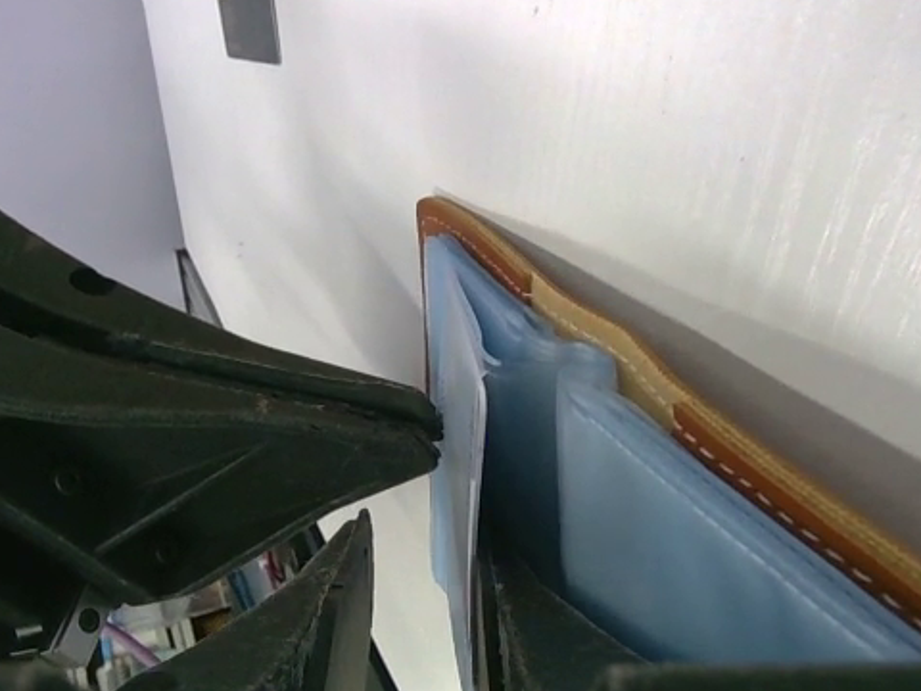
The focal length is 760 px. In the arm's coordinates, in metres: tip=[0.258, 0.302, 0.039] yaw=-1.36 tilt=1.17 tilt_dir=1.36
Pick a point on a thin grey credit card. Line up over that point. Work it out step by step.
Thin grey credit card: at (248, 10)
Going straight down, the gripper lands at: (462, 524)
Offset right in the image ≈ -0.197 m
Offset up in the image ≈ 0.097 m
Image right, in the arm's axes = (cos(yaw), sin(yaw)) = (cos(-1.36), sin(-1.36)) = (0.209, -0.978)
Image up, in the arm's axes = (-sin(yaw), cos(yaw)) = (0.978, 0.209)
Move = offset right · image right + offset up · image up = -0.197 · (0.209, -0.978) + 0.097 · (0.978, 0.209) = (0.054, 0.213) m
Goal = tip + move = (0.258, 0.302) + (0.054, 0.213) = (0.312, 0.515) m
Distance to move = √(0.054² + 0.213²) = 0.220 m
Lined up already (within 0.02 m)? 0.220 ≥ 0.02, so no
